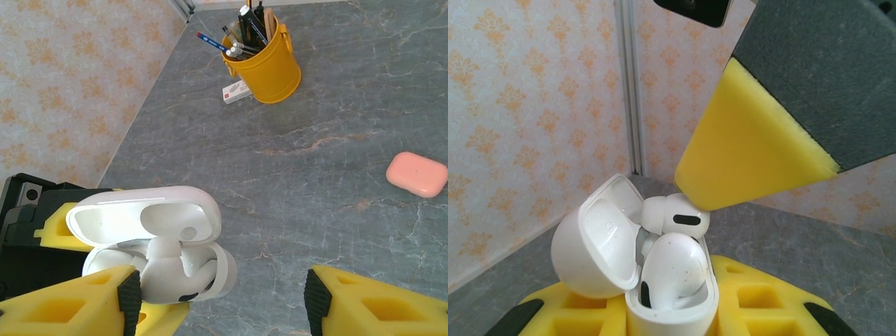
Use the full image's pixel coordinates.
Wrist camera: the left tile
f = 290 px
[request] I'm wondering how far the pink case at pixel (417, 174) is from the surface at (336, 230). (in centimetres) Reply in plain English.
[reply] The distance separating the surface at (336, 230) and the pink case at pixel (417, 174) is roughly 11.6 centimetres.
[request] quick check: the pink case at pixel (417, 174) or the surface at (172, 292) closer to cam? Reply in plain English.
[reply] Depth-wise, of the pink case at pixel (417, 174) and the surface at (172, 292), the nearer is the surface at (172, 292).
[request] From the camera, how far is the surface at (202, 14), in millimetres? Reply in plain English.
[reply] The surface at (202, 14) has a depth from the camera of 734 millimetres.
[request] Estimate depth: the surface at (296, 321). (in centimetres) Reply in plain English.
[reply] The surface at (296, 321) appears at a camera distance of 36.6 centimetres.
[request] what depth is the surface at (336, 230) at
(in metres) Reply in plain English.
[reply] In camera coordinates, the surface at (336, 230) has a depth of 0.382 metres.
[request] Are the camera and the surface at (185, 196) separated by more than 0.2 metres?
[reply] no
